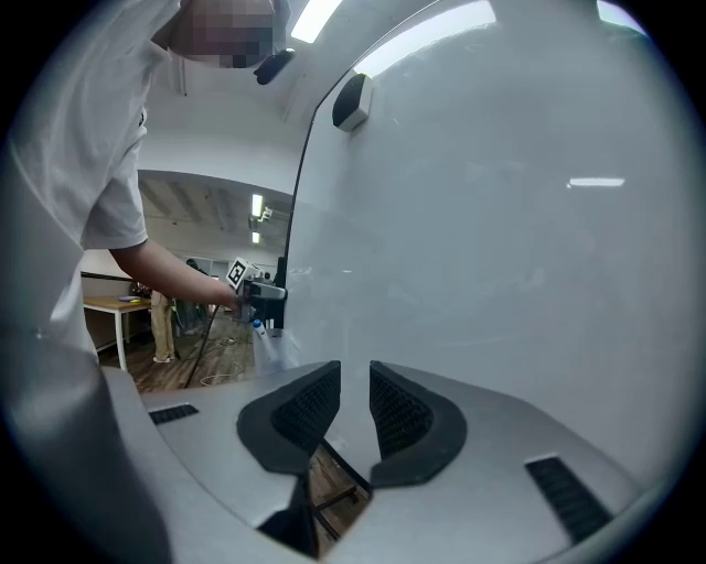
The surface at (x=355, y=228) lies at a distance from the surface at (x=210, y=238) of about 7.34 m.
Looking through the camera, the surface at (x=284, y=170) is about 1.70 m away.
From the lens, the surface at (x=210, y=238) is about 4.98 m away.
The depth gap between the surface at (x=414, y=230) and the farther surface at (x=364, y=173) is 0.06 m.
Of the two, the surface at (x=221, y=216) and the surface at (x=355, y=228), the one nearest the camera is the surface at (x=355, y=228).
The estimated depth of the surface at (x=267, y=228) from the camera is 4.56 m.
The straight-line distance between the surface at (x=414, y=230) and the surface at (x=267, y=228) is 5.38 m.
